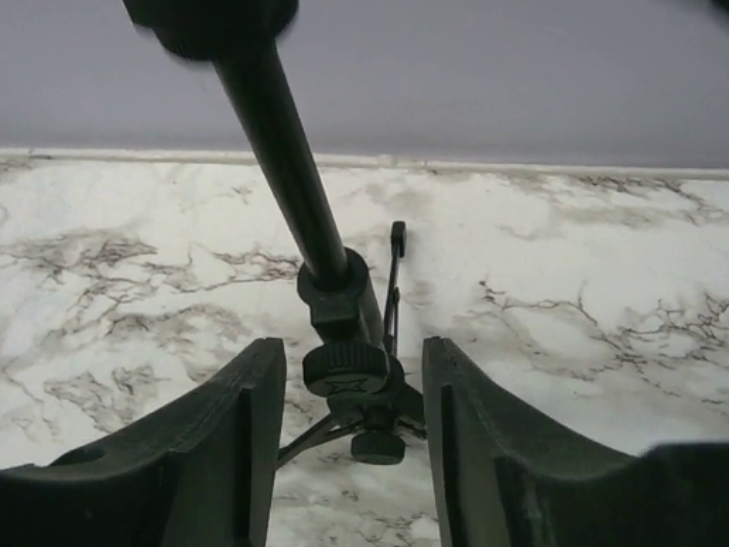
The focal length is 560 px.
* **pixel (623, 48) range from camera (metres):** 0.279
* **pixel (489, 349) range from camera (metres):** 0.293
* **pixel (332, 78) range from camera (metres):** 0.326
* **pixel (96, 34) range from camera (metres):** 0.322
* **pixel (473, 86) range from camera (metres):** 0.315
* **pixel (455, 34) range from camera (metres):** 0.288
